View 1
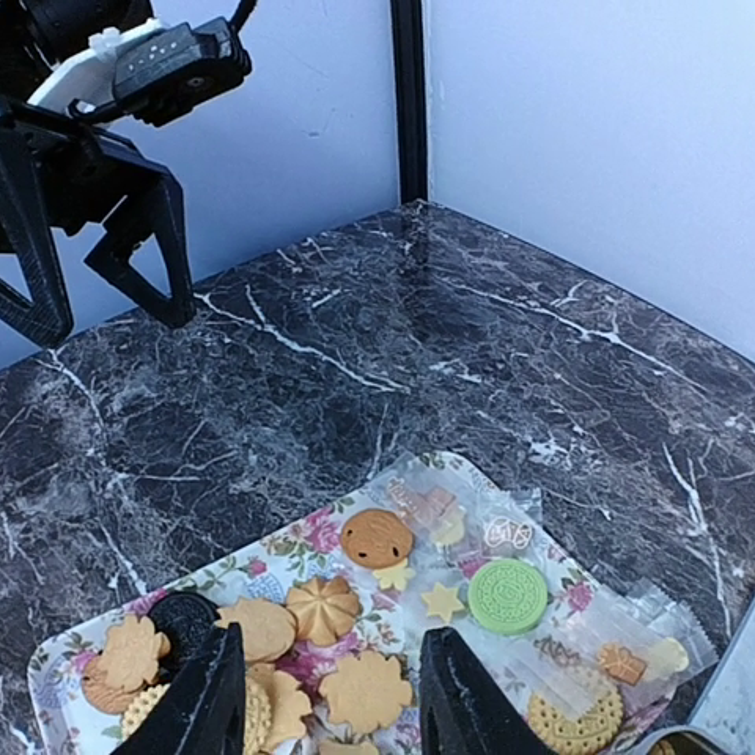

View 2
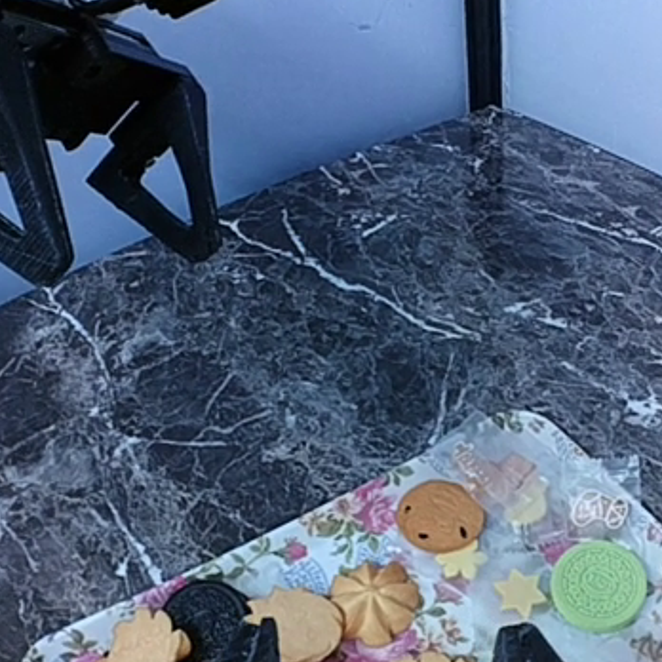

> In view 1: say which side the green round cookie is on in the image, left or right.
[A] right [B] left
A
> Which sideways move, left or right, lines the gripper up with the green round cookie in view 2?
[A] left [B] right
B
